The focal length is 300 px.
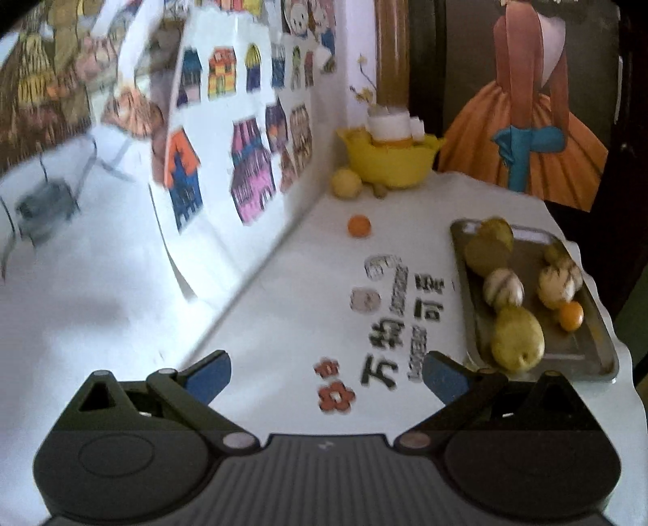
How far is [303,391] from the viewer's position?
242mm

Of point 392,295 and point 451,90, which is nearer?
point 392,295

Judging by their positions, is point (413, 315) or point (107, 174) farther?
point (413, 315)

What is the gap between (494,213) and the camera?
495 millimetres

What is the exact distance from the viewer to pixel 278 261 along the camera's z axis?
0.382 metres

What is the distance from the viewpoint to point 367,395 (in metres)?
0.238

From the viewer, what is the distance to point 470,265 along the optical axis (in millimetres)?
346

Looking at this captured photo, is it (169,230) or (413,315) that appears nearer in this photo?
(169,230)

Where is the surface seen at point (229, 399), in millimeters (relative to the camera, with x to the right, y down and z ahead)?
(-82, 101, 230)

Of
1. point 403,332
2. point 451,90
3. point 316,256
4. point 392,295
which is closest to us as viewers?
point 403,332

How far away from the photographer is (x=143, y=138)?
162 mm

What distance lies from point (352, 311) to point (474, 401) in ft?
0.784

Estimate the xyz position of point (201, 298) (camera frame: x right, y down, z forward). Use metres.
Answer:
(-0.106, 0.015, 0.241)

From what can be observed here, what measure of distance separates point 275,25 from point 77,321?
36.4cm

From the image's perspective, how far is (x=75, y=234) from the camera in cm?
13.1

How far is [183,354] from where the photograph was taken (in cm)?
25.1

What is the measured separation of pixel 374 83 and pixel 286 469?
2.361ft

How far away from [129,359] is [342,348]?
0.188m

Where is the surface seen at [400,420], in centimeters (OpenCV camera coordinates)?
(6.0, 11.3, 21.7)

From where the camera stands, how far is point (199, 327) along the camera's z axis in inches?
10.69

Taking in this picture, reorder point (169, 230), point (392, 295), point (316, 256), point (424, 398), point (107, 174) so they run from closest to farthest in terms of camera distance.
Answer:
point (107, 174) → point (169, 230) → point (424, 398) → point (392, 295) → point (316, 256)

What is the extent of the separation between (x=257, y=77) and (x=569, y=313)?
0.429m

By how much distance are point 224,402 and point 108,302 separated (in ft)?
0.410
